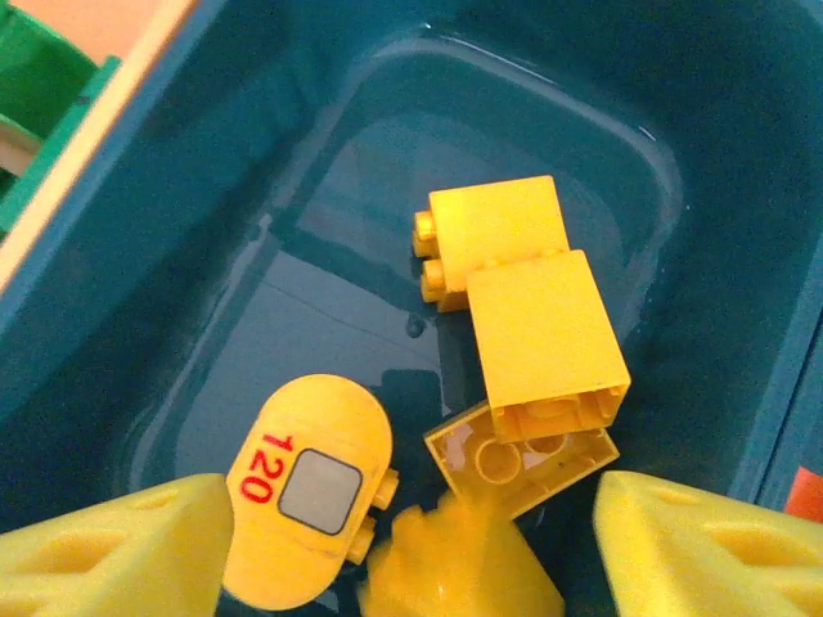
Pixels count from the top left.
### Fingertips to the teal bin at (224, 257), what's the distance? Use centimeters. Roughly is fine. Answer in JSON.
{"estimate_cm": 11}

